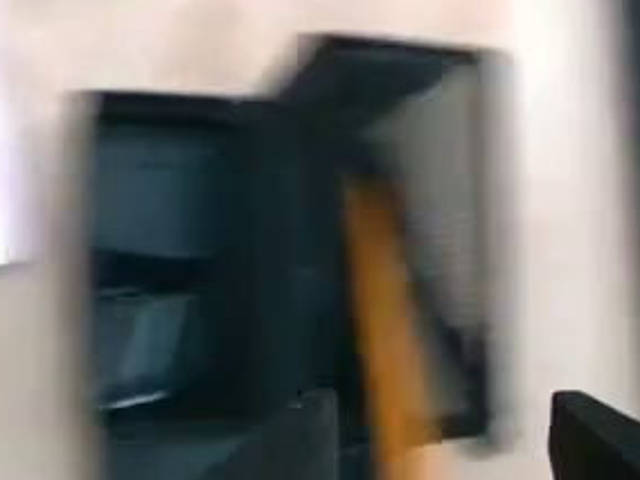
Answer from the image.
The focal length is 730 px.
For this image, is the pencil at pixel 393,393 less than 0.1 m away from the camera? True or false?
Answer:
False.
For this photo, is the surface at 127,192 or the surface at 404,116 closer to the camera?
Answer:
The surface at 404,116.
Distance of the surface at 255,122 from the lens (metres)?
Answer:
About 0.261 m.
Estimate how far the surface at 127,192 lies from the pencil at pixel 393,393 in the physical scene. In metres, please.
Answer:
About 0.126 m.
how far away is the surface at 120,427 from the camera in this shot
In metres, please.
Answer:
About 0.249 m.
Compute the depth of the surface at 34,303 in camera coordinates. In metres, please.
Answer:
About 0.250 m.
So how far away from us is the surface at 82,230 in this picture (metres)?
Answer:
About 0.256 m.
